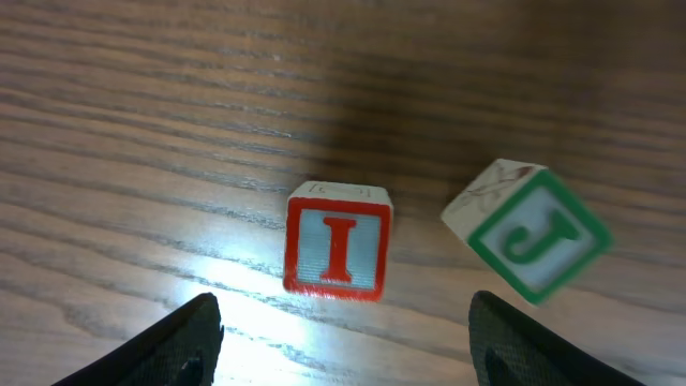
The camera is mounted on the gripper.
Q: Tell me the width of the block at pixel (x=518, y=216) in the real world.
1. 2.1 cm
2. 4.1 cm
3. 0.6 cm
4. 1.1 cm
A: 2. 4.1 cm
Q: In this picture, how far from the camera is the block at pixel (x=518, y=216)?
1. 5.9 cm
2. 9.6 cm
3. 15.5 cm
4. 24.9 cm
A: 2. 9.6 cm
